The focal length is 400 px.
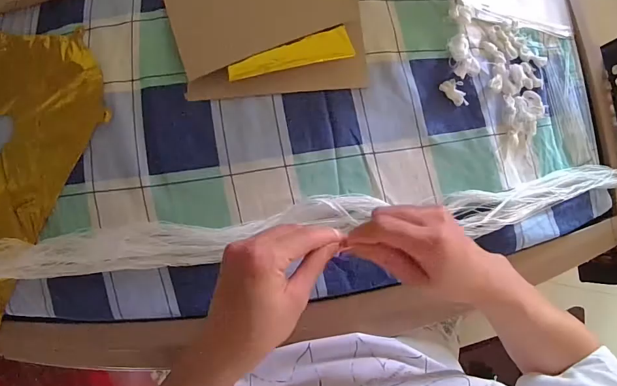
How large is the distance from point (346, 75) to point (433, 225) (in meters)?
0.207

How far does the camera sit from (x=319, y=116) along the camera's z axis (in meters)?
0.407

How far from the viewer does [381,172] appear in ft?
1.346

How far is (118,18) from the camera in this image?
37.6 cm

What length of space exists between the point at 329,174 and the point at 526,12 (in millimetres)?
354

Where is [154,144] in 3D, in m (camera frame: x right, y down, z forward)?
(-0.156, -0.043, 0.381)

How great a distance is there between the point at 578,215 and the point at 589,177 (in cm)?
5.6

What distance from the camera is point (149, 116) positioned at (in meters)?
0.381

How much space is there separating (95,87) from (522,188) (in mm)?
483

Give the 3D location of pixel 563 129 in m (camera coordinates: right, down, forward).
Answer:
(0.340, -0.078, 0.456)

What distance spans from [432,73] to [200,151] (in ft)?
0.876

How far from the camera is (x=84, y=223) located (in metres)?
0.363

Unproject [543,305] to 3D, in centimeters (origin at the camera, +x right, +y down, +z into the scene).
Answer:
(20.5, 11.0, 31.1)

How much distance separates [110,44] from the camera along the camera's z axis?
0.373m

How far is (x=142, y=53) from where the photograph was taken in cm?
38.0

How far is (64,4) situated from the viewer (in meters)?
0.367

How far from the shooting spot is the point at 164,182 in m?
0.382
